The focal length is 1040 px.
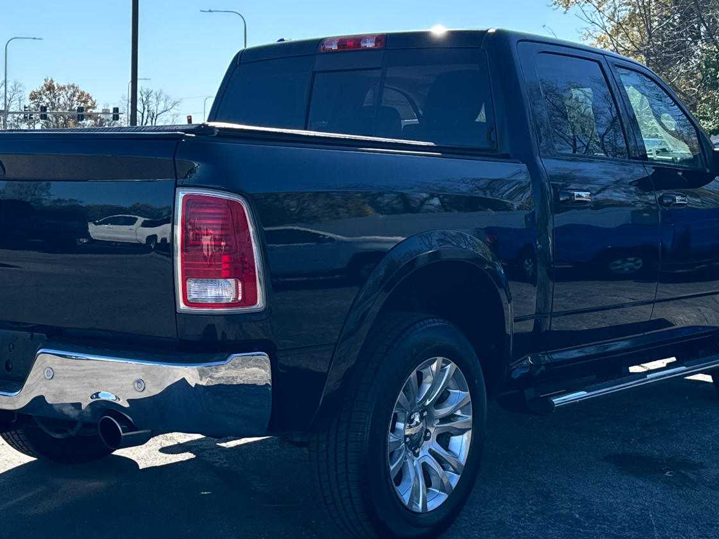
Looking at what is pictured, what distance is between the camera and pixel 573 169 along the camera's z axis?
464cm

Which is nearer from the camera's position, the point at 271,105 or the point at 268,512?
the point at 268,512

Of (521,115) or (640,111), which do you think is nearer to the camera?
(521,115)

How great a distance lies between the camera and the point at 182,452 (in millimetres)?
5026

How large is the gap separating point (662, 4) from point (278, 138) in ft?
101

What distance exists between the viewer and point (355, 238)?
3.49 m

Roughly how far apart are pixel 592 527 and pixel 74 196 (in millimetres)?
2361

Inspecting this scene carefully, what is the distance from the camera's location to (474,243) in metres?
4.01

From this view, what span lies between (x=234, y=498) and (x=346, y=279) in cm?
137

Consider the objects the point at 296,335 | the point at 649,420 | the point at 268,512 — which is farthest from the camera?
the point at 649,420

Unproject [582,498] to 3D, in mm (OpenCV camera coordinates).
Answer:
(951, 981, 4476)

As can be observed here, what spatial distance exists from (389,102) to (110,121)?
48862 millimetres

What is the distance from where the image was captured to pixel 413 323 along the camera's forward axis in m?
3.83

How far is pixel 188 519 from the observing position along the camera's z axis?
4.08 metres

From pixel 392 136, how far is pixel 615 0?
101ft

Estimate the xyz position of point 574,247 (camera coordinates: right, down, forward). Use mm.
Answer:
(942, -99, 4578)

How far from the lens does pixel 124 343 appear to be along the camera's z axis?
10.6 ft

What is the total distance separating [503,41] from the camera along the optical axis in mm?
4589

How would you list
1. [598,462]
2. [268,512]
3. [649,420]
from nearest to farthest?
1. [268,512]
2. [598,462]
3. [649,420]

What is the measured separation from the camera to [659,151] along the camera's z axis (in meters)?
5.42

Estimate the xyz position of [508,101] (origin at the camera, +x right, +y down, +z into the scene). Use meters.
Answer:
(0.65, -0.73, 4.52)

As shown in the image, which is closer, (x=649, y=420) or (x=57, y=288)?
(x=57, y=288)

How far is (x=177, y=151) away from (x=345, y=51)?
84.1 inches
